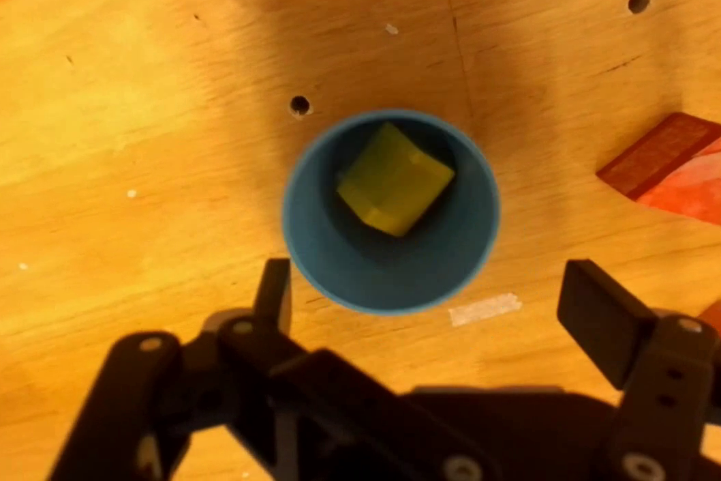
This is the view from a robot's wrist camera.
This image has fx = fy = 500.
**Question:** After rotating the image 180 degrees, is the triangular red block located at (670, 172) on the right or left of the white tape strip?
**Answer:** Left.

**Question:** If the wrist camera were rolled a full turn about its viewing axis before the shot, which side of the triangular red block located at (670, 172) would the white tape strip appear on, left or right?
**Answer:** Left.

**Question:** If y coordinates were measured upward from the bottom edge of the photo, which of the blue cup or the yellow block located at (394, 181) would have the smaller y?
**Answer:** The blue cup.

